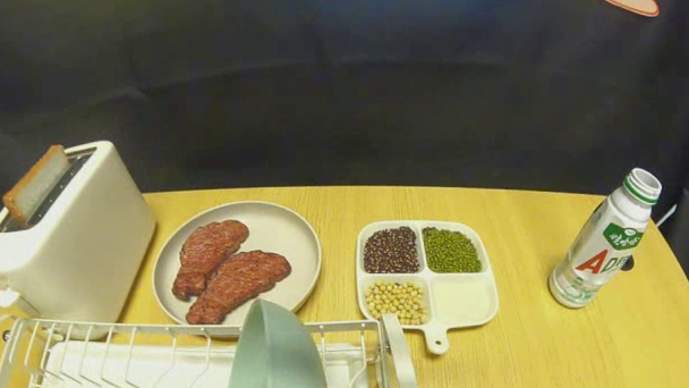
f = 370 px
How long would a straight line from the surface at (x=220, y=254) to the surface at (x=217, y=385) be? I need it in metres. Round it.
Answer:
0.17 metres.
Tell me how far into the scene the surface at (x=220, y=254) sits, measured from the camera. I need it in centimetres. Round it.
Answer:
40 centimetres.
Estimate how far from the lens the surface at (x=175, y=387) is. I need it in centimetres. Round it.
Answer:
27 centimetres.
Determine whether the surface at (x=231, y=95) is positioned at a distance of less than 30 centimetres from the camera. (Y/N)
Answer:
N.
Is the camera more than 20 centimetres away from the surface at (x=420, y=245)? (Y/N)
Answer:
Y.
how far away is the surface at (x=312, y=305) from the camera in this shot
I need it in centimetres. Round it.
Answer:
37 centimetres.
